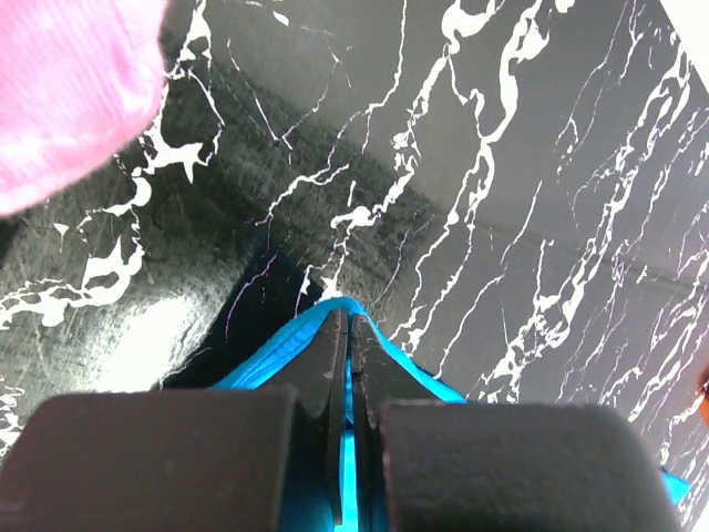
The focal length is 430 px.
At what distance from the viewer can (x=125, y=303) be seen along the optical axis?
0.165 m

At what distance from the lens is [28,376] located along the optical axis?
6.15 inches

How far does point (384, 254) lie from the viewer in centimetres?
21.6

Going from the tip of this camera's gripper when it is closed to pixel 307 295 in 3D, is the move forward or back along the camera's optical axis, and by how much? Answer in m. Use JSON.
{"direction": "forward", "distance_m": 0.053}

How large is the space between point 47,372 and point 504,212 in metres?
0.230

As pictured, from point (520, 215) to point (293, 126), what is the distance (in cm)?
14.8

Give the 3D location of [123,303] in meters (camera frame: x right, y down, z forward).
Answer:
(-0.089, 0.013, 0.164)

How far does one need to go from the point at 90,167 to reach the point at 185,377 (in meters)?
0.092

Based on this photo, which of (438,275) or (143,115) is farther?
(438,275)

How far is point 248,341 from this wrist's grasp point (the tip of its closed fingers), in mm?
66

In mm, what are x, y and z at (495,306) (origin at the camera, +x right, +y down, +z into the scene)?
(87, 23, 269)

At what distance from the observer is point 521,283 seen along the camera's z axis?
274 mm

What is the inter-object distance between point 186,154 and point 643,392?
45.3 cm

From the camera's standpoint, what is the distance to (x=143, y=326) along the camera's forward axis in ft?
0.560

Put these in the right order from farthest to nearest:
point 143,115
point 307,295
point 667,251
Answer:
point 667,251 > point 307,295 > point 143,115

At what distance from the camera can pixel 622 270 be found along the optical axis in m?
0.328

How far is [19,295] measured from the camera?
0.147 metres

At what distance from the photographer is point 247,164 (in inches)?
6.73

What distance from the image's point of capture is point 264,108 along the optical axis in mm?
168

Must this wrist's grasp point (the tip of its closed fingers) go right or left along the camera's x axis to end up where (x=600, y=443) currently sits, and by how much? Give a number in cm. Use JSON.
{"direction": "right", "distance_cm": 2.0}

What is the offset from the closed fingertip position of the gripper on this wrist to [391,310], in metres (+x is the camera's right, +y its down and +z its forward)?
(0.021, 0.002, 0.080)

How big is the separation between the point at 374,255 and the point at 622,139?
19.4 cm

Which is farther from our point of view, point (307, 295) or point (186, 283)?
point (307, 295)

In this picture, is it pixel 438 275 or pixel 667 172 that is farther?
pixel 667 172

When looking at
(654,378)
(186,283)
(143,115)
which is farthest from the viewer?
(654,378)

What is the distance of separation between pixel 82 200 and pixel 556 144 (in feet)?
0.792

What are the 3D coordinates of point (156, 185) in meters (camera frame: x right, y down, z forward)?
(-0.073, -0.031, 0.157)
